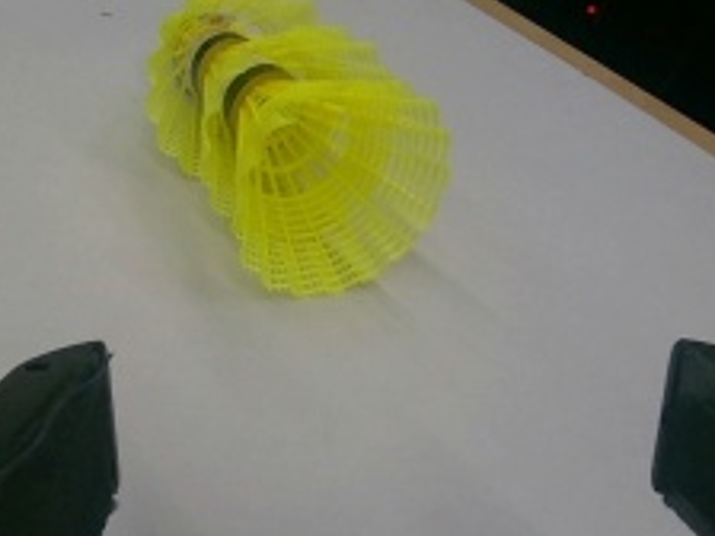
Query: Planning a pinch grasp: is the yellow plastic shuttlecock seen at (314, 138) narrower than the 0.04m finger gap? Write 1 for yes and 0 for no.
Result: 0
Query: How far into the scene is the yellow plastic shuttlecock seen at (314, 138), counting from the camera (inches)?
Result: The yellow plastic shuttlecock seen at (314, 138) sits about 8.8in away.
